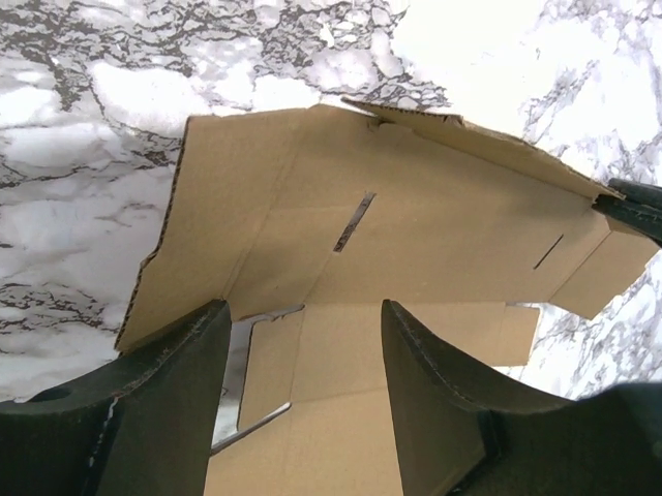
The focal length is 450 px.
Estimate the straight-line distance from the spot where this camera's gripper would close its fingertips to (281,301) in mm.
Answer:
44

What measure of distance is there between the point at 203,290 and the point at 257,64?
0.09m

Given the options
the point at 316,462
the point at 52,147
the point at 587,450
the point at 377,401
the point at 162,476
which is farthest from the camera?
the point at 377,401

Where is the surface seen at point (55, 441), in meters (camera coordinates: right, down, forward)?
(-0.032, 0.022, 0.051)

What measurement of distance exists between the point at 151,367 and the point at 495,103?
10.44 inches

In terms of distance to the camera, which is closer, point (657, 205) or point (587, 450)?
point (587, 450)

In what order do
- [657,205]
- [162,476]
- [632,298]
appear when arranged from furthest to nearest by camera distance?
1. [632,298]
2. [657,205]
3. [162,476]

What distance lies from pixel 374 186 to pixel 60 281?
12.0 centimetres

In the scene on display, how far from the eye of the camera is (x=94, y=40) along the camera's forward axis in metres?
0.14

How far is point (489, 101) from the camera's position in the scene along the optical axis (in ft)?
0.91

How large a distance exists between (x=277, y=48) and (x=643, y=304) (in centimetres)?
54.4

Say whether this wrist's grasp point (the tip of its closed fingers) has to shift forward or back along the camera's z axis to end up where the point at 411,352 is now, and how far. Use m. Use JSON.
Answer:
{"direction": "back", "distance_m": 0.051}

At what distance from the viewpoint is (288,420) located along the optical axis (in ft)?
0.70

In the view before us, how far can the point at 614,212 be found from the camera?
0.593ft

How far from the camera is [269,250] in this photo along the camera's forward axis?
0.554 feet

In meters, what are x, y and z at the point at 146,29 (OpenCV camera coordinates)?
(-0.062, -0.073, 0.149)

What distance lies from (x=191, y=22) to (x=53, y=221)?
84 millimetres

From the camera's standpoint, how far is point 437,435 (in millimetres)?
77

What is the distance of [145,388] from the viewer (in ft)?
0.25

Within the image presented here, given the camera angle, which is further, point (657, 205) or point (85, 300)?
point (657, 205)

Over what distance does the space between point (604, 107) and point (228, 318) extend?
0.39 metres

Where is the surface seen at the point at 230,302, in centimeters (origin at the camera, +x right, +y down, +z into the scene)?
(-3.8, 2.0, 16.8)

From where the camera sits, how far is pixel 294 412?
0.21 metres

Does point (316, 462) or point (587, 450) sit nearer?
point (587, 450)

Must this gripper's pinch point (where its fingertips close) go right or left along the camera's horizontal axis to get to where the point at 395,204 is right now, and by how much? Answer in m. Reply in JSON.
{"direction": "right", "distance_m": 0.037}

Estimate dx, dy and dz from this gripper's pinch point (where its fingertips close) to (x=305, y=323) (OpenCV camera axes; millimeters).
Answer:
(-3, 14, 57)

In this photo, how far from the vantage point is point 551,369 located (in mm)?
389
